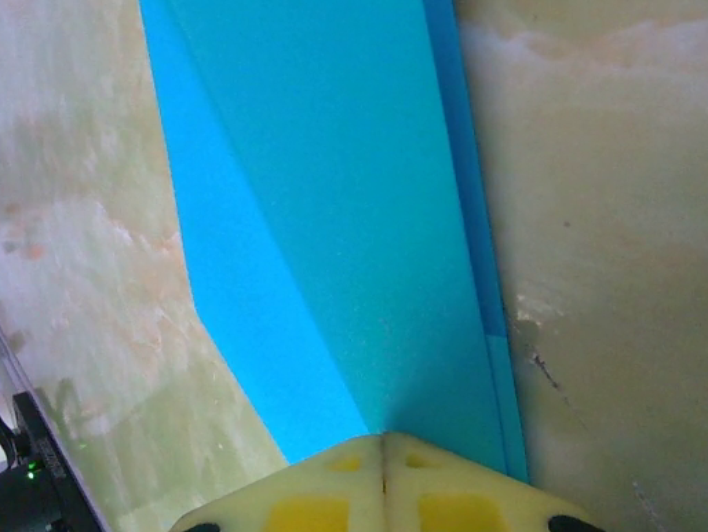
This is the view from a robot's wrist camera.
Does the gap between the lens and the spot at column 167, row 248 exceed 8 centimeters?
Yes

Where along the depth axis is the creased blue paper seen at column 316, row 182, counting from the camera? Round it.
9 centimeters, roughly.

What's the camera's distance to the spot at column 522, row 251? Round it.
It's about 7 centimeters away.

In this picture, how far from the camera is the spot at column 590, row 185? Round it.
6 centimeters.

Checking: how far is the spot at column 426, row 414 from my camera right now? Round it.
It's 8 centimeters away.

How far away from the viewer does the spot at column 413, row 407 sit? Round it.
9 centimeters.

